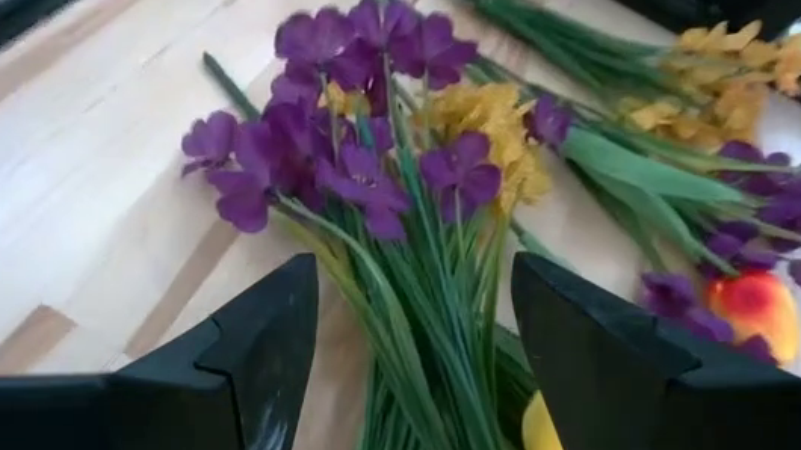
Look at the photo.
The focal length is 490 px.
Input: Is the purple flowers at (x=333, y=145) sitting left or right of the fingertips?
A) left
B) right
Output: A
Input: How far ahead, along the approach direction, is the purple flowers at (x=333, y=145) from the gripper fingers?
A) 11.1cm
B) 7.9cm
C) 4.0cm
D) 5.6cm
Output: B
